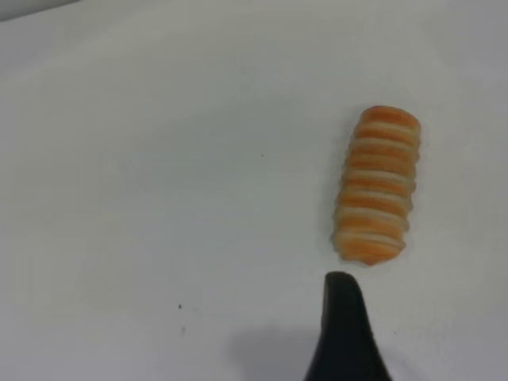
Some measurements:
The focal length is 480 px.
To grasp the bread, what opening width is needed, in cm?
about 6.5 cm
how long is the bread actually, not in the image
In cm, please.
about 14.7 cm
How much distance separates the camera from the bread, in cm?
about 42.4 cm
